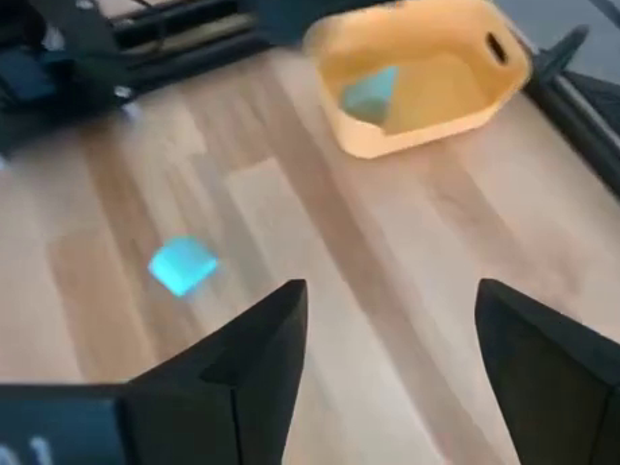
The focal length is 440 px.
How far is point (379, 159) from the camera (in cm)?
35.1
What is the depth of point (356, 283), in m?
0.30
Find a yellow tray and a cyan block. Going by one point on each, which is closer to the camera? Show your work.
Yellow tray: at (440, 34), depth: about 37.6 cm
Cyan block: at (185, 263), depth: about 29.8 cm
Depths: 29.8 < 37.6
Closer to the camera: cyan block
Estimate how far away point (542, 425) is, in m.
0.08
